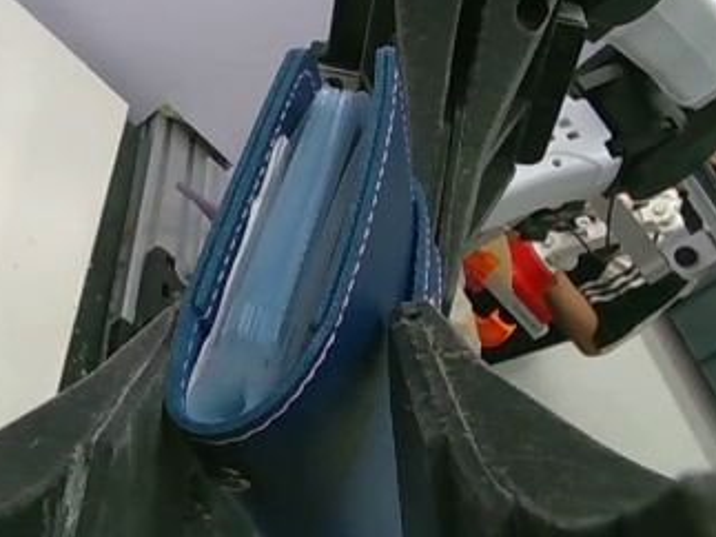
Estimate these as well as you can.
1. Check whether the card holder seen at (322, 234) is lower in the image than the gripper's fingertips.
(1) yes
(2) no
(2)
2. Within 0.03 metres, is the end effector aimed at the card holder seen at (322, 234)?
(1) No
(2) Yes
(2)
